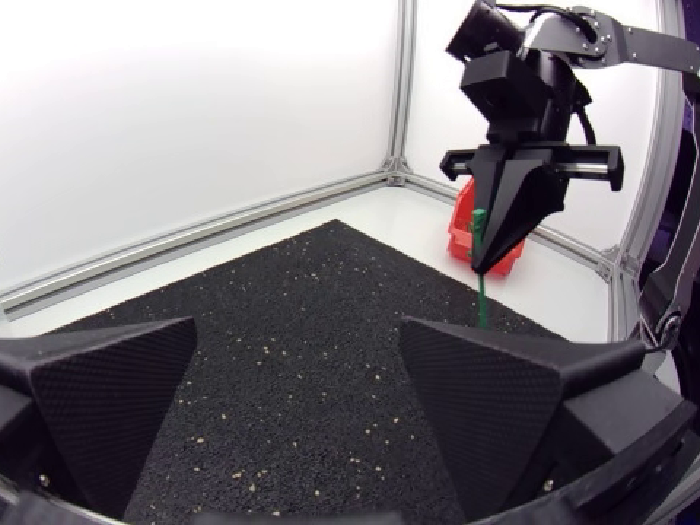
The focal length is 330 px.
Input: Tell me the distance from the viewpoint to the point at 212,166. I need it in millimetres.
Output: In this image, the depth of the point at 212,166 is roughly 548 millimetres.
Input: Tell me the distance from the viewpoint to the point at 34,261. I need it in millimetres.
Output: In this image, the depth of the point at 34,261 is roughly 343 millimetres.
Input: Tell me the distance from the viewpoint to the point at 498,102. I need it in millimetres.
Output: In this image, the depth of the point at 498,102 is roughly 194 millimetres.
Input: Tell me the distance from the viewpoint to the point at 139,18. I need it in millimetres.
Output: In this image, the depth of the point at 139,18 is roughly 315 millimetres.
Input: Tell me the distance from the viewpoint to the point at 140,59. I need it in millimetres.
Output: In this image, the depth of the point at 140,59 is roughly 354 millimetres.
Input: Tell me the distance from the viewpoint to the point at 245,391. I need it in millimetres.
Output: In this image, the depth of the point at 245,391 is roughly 315 millimetres.
